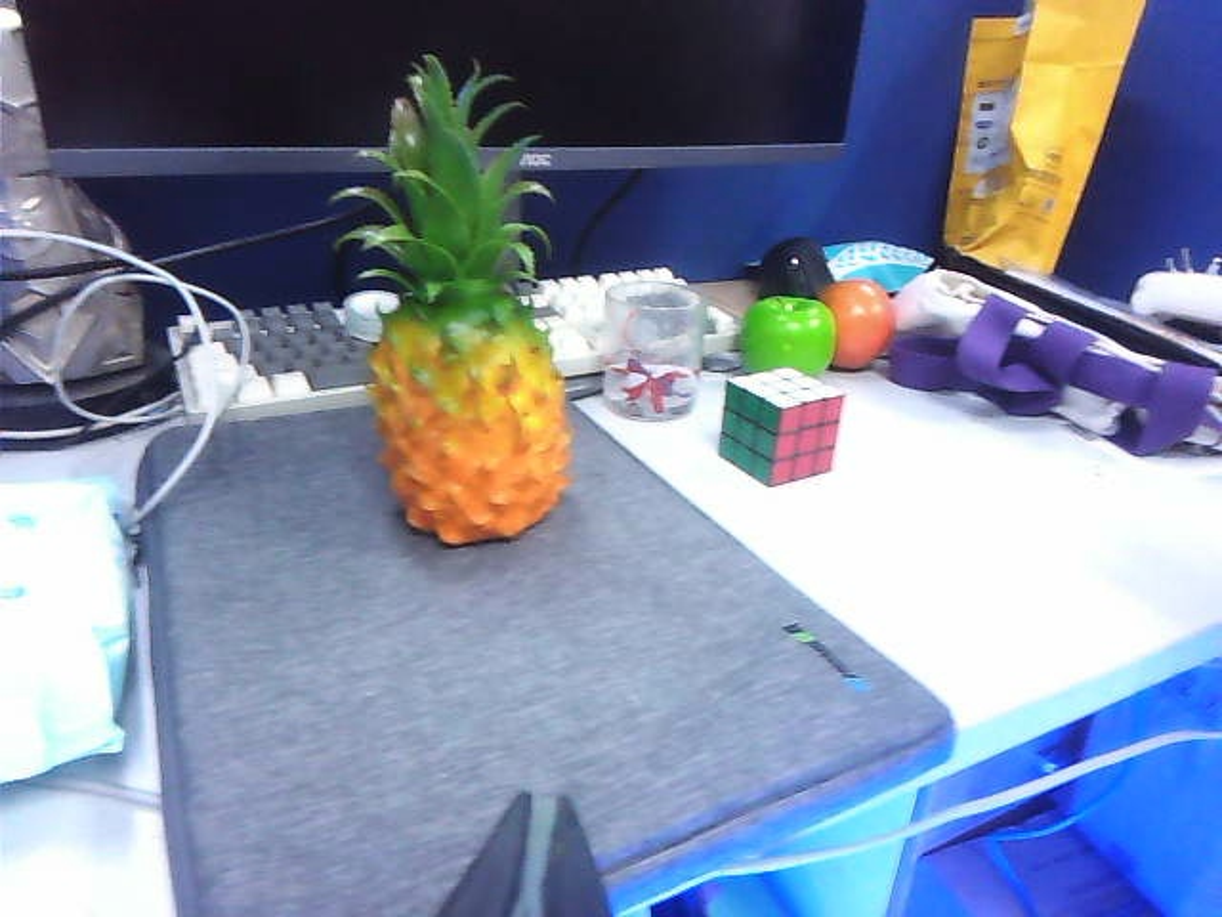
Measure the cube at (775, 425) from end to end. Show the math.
Actual span ≈ 7.6 cm
Edges: (722, 419), (837, 434)
Span in the image = √((837 − 722)² + (434 − 419)²) = 116 px
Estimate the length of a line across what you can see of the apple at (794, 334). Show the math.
Actual span ≈ 7.5 cm
Edges: (741, 333), (835, 336)
Span in the image = √((835 − 741)² + (336 − 333)²) = 94 px
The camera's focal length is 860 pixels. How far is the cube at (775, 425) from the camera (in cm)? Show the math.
Distance from the camera = focal length × actual span / span in the image = 860 × 7.6 / 116 = 56.3 cm
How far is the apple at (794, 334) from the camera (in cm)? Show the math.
Distance from the camera = focal length × actual span / span in the image = 860 × 7.5 / 94 = 68.6 cm
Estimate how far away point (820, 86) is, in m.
0.737
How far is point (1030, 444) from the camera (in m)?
0.642
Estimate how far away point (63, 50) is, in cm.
48.0
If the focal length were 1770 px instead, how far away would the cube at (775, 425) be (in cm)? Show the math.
Distance from the camera = focal length × actual span / span in the image = 1770 × 7.6 / 116 = 116.0 cm
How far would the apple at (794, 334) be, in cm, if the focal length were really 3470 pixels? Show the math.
Distance from the camera = focal length × actual span / span in the image = 3470 × 7.5 / 94 = 276.9 cm
